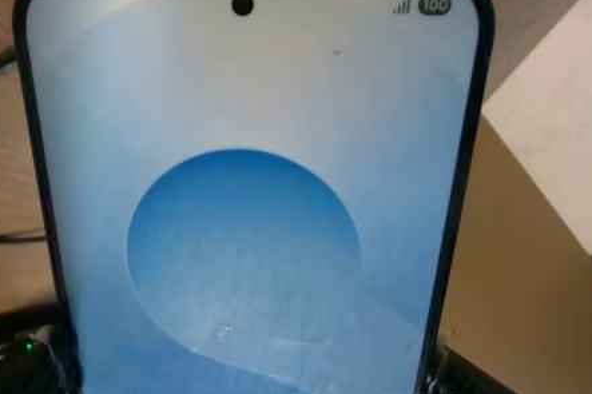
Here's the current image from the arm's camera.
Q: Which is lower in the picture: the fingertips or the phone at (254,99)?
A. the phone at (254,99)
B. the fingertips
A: B. the fingertips
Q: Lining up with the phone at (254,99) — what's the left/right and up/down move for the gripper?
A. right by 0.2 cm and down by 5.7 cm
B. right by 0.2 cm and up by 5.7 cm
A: B. right by 0.2 cm and up by 5.7 cm
